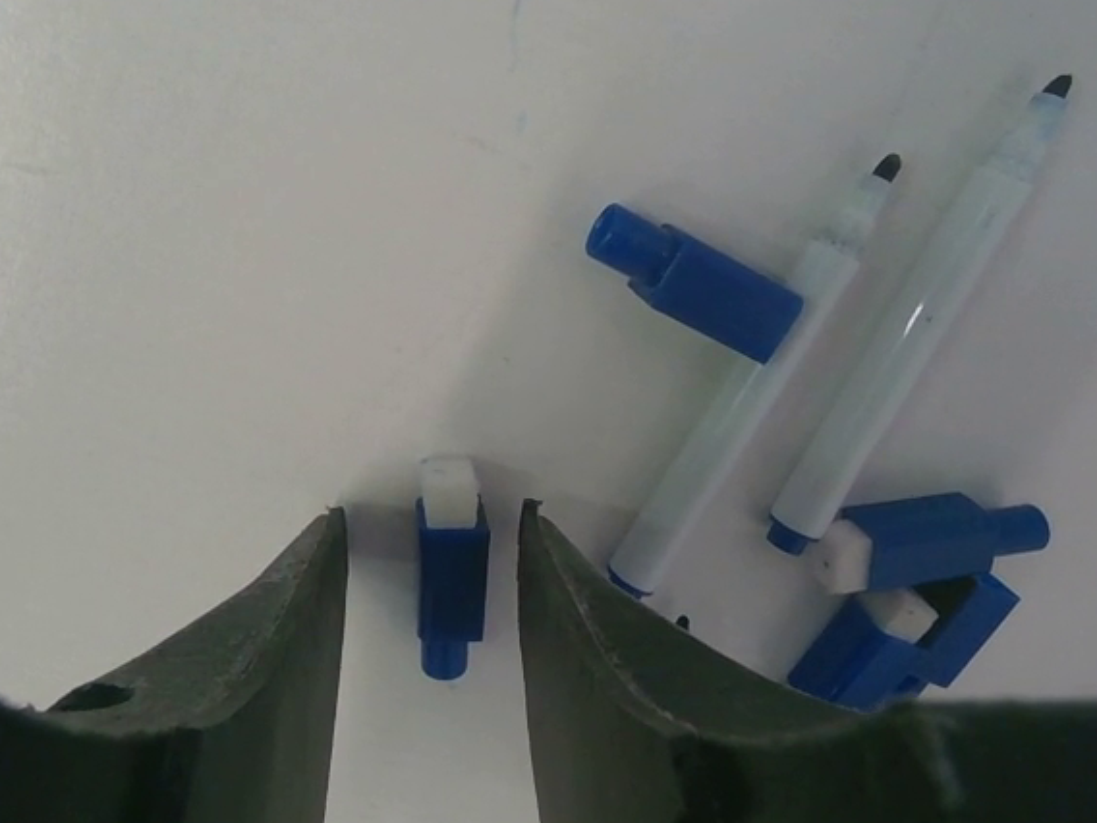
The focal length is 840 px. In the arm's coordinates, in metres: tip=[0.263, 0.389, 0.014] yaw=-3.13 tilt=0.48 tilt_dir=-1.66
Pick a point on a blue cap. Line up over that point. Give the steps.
Blue cap: at (790, 541)
Going straight down, the gripper lands at: (432, 529)
Gap right in the picture ~ 0.065 m
Gap up in the picture ~ -0.003 m
Picture right, in the arm's axes = (cos(yaw), sin(yaw)) = (cos(-3.13), sin(-3.13)) = (-1.000, -0.012)
Picture up, in the arm's axes = (-sin(yaw), cos(yaw)) = (0.012, -1.000)
Move = gap right * picture right + gap up * picture up = 0.065 * (-1.000, -0.012) + (-0.003) * (0.012, -1.000) = (-0.065, 0.002) m
Target = tip + move = (0.263, 0.389) + (-0.065, 0.002) = (0.198, 0.391) m
Distance to move = sqrt((-0.065)**2 + 0.002**2) = 0.065 m
Already lined up (within 0.02 m)? 0.065 >= 0.02, so no
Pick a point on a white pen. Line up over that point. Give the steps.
White pen: at (966, 240)
Going straight down, the gripper lands at: (432, 529)
Gap right in the picture ~ 0.087 m
Gap up in the picture ~ 0.051 m
Picture right, in the arm's axes = (cos(yaw), sin(yaw)) = (cos(-3.13), sin(-3.13)) = (-1.000, -0.012)
Picture up, in the arm's axes = (-sin(yaw), cos(yaw)) = (0.012, -1.000)
Move = gap right * picture right + gap up * picture up = 0.087 * (-1.000, -0.012) + 0.051 * (0.012, -1.000) = (-0.086, -0.052) m
Target = tip + move = (0.263, 0.389) + (-0.086, -0.052) = (0.177, 0.337) m
Distance to move = sqrt((-0.086)**2 + (-0.052)**2) = 0.100 m
Already lined up (within 0.02 m)? 0.100 >= 0.02, so no
